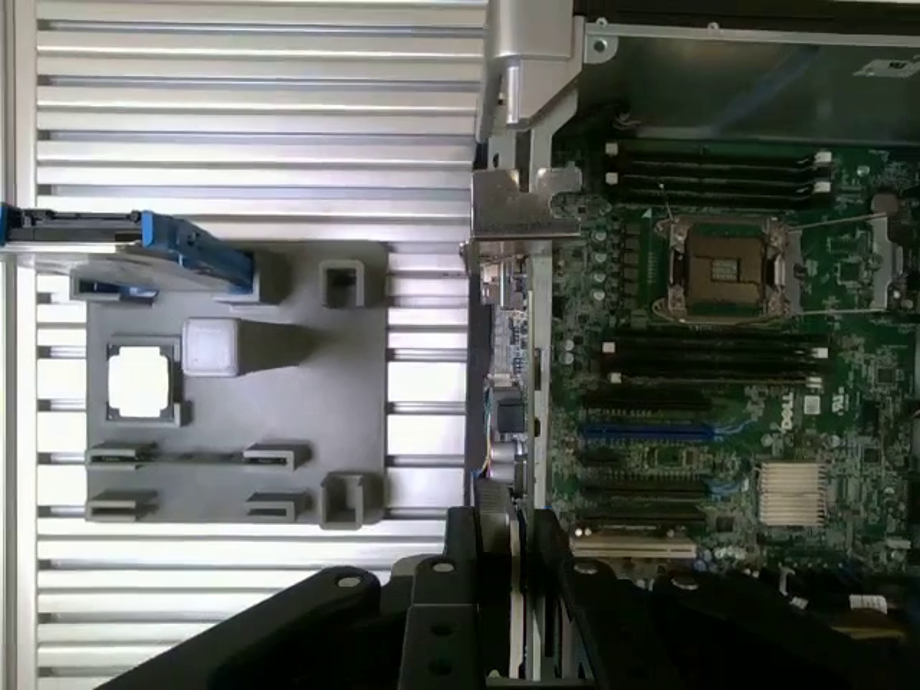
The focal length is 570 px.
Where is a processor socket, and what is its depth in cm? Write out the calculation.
Pixel: (726, 279)
Edges: (670, 270), (784, 270)
Size in pixels = 784 - 670 = 114 px
True size: about 7.9 cm
Depth = focal length * true size / size in pixels = 570 * 7.9 / 114 = 39.5 cm
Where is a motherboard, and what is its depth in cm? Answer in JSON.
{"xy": [736, 403], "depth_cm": 40.1}
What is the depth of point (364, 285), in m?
0.378
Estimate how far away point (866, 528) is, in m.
0.402
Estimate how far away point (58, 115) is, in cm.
41.6
